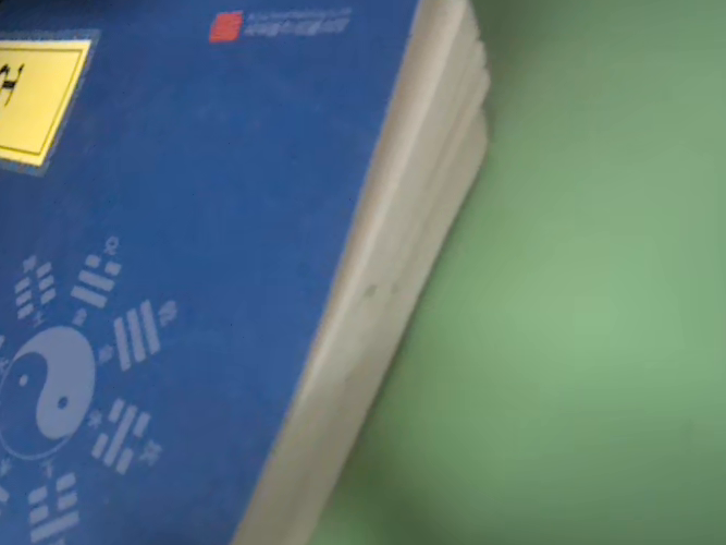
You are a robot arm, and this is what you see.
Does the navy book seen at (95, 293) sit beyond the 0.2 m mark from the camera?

No

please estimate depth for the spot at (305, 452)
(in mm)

116 mm

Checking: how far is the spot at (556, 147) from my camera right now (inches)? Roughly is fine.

6 in

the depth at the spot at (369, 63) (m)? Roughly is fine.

0.13 m

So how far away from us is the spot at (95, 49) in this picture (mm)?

160 mm

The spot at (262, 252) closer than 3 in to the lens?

No

